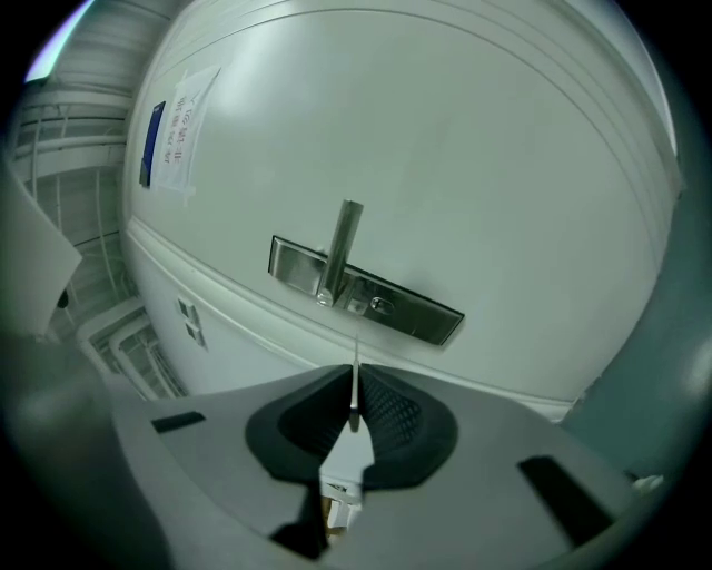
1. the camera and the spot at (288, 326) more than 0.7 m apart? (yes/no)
no
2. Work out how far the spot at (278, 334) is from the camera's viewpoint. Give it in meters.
0.32 m
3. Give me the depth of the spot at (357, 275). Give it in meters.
0.24 m
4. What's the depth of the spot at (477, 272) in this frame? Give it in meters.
0.21 m
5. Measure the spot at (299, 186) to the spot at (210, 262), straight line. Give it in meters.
0.28 m
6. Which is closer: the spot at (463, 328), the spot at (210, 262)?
the spot at (463, 328)
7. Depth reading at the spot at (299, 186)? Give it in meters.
0.22 m
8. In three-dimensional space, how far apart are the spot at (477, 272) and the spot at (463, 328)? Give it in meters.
0.10 m
